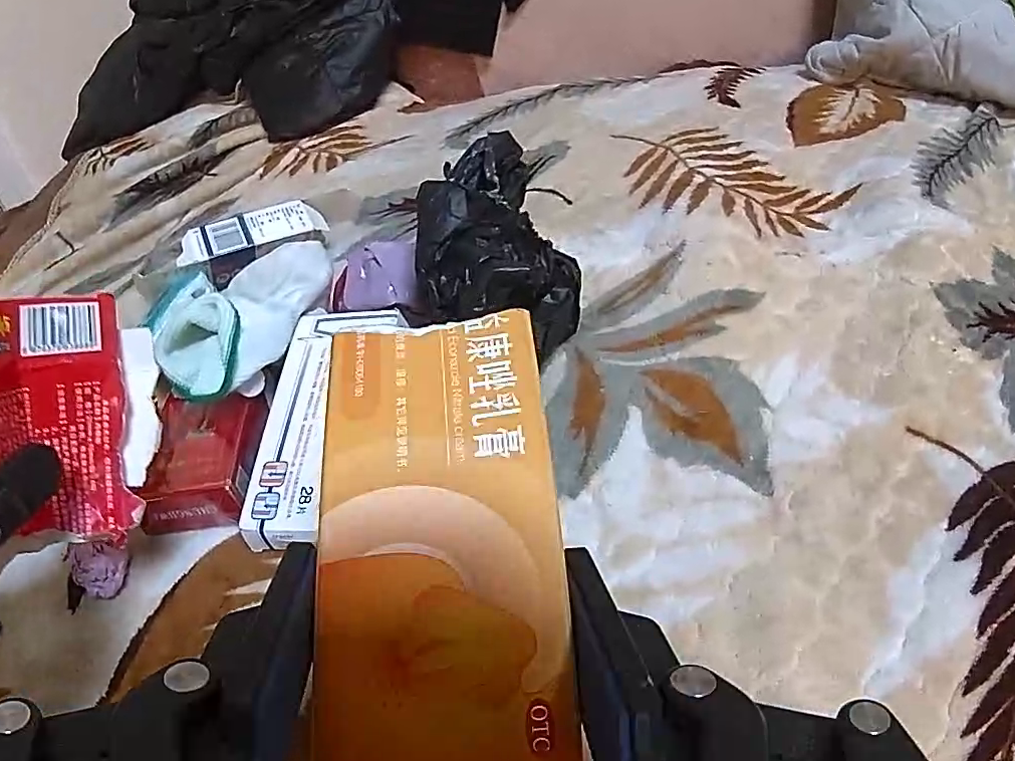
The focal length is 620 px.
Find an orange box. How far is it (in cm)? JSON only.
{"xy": [442, 683], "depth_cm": 9.8}
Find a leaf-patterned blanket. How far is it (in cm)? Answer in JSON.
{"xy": [894, 398], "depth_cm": 20.4}
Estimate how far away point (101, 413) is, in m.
0.192
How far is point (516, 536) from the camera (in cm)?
11.0
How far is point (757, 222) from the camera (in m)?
0.301
